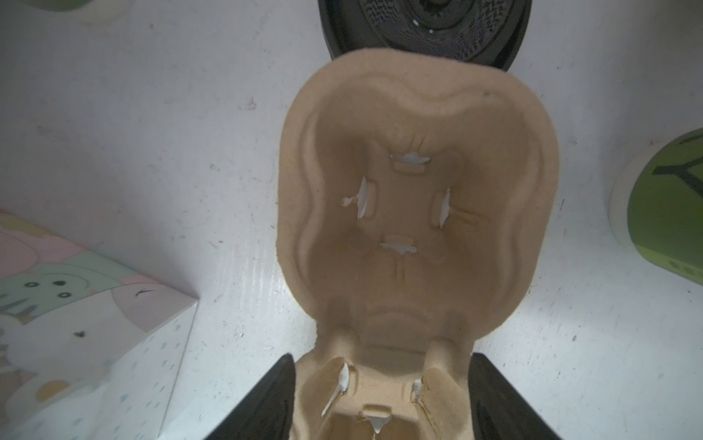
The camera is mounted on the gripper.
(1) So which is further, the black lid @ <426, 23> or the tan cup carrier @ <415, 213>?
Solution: tan cup carrier
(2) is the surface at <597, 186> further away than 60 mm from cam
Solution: yes
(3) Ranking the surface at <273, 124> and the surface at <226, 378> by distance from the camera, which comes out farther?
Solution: surface at <226, 378>
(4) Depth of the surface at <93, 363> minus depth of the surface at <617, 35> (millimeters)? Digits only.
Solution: -25
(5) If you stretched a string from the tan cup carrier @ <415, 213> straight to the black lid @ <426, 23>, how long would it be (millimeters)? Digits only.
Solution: 74
